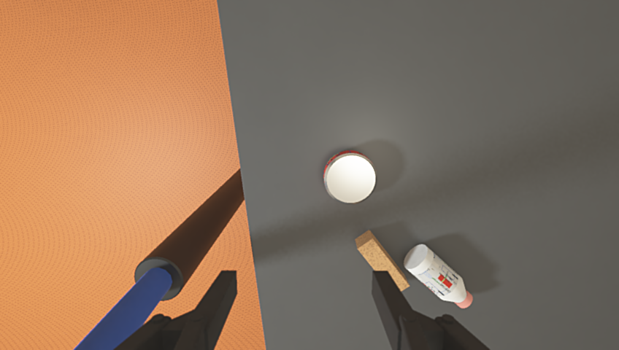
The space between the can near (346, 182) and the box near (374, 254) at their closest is 6.4 centimetres.
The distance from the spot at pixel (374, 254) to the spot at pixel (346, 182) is 13.3 centimetres.
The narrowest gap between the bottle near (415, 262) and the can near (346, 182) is 13.5 centimetres.
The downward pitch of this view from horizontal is 76°.
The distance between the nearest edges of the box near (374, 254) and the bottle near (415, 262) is 1.2 centimetres.
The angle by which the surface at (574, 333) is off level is 0°.
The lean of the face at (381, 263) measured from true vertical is 90°.
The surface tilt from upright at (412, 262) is 0°.
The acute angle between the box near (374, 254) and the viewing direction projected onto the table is 43°.
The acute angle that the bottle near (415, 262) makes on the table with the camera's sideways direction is 42°.
